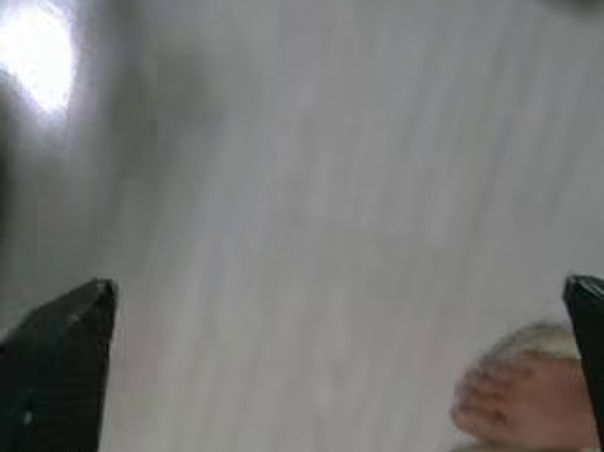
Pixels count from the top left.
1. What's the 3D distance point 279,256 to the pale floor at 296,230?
Somewhere around 26mm.
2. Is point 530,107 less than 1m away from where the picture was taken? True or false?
True
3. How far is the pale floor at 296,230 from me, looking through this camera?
625mm or so.
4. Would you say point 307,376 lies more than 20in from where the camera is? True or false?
True
